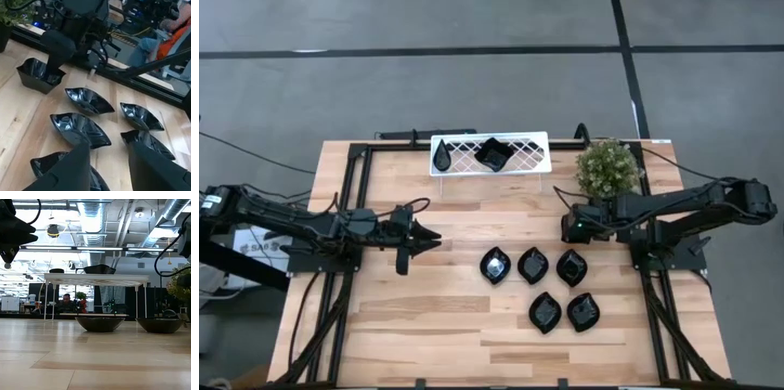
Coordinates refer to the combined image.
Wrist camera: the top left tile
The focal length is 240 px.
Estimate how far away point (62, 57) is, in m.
0.451
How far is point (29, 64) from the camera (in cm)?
49.8
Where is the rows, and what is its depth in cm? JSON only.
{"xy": [35, 80], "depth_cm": 47.3}
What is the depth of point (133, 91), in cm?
67.9
